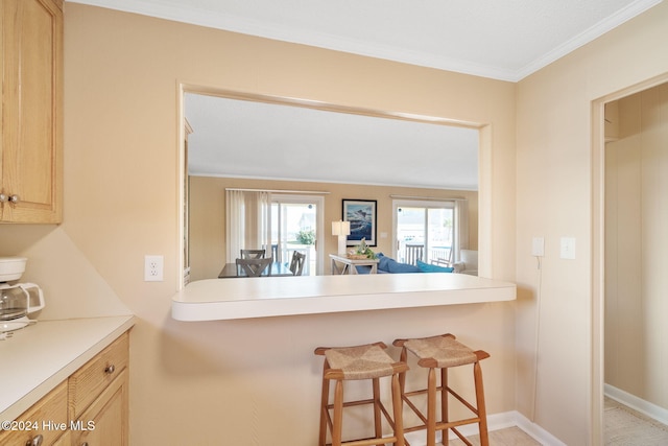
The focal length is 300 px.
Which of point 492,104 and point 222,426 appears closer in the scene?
point 222,426

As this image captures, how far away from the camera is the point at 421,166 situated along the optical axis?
4586mm

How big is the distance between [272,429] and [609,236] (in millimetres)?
2788

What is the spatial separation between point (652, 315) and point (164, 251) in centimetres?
315

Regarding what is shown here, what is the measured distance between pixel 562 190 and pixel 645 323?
134cm

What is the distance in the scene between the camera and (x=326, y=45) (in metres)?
1.61

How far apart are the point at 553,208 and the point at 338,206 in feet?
15.7

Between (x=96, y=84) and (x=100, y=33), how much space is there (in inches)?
9.0

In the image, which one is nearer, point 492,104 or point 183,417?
point 183,417

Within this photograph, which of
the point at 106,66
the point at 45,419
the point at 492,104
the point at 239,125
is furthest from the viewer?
the point at 239,125

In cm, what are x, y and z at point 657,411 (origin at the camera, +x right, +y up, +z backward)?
(220, -128, -202)

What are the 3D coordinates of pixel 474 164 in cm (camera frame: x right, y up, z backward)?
(208, 87, -439)

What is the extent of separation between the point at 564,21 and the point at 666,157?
53.1 inches

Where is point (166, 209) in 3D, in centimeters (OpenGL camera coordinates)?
(-80, 6, -141)

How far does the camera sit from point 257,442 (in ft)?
4.98

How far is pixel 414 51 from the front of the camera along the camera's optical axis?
5.64 ft

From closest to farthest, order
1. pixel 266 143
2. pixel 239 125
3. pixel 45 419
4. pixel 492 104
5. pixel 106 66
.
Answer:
pixel 45 419 → pixel 106 66 → pixel 492 104 → pixel 239 125 → pixel 266 143

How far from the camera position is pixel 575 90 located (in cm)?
165

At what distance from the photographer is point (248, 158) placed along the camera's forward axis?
4.19 meters

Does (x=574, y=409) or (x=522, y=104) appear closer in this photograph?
(x=574, y=409)

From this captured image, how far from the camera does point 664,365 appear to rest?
6.56ft

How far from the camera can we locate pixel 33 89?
1128 millimetres

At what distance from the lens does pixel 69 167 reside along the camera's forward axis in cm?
131
